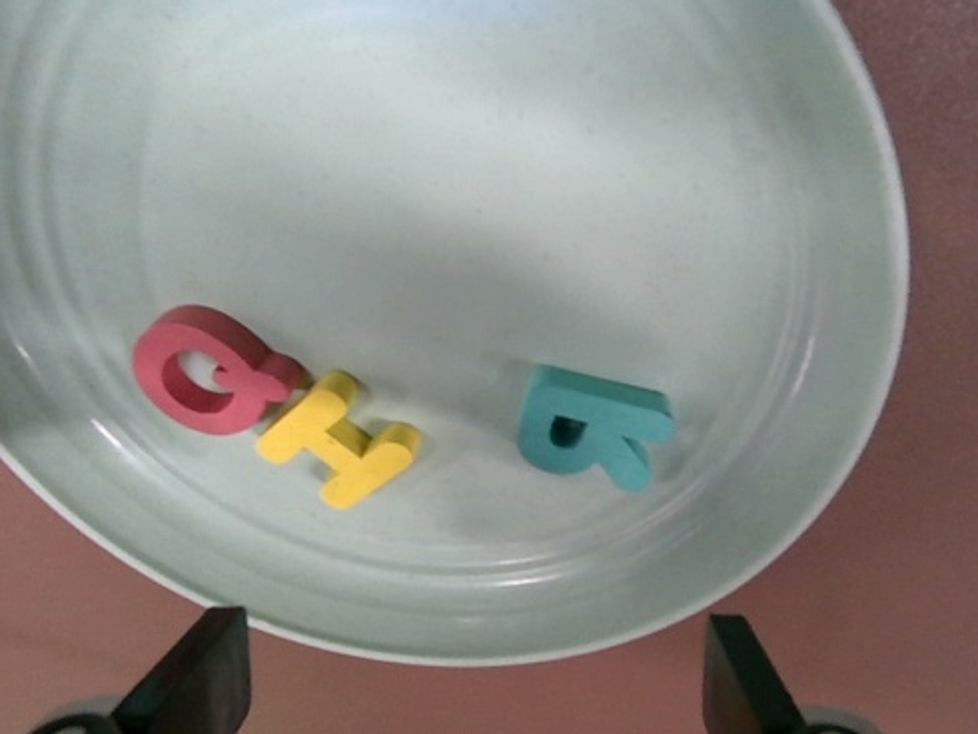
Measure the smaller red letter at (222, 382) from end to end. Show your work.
Actual size ~ 3.2 cm
Edge pixels: (146, 331), (264, 410)
Size in the image = sqrt((264 - 146)**2 + (410 - 331)**2) = 142 px
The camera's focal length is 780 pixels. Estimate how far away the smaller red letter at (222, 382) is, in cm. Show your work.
Depth = focal length * actual size / size in the image = 780 * 3.2 / 142 = 17.6 cm
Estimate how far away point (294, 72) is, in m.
0.148
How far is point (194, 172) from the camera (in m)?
0.161
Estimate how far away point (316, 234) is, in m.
0.166
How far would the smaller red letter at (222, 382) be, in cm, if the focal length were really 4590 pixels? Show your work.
Depth = focal length * actual size / size in the image = 4590 * 3.2 / 142 = 103.4 cm
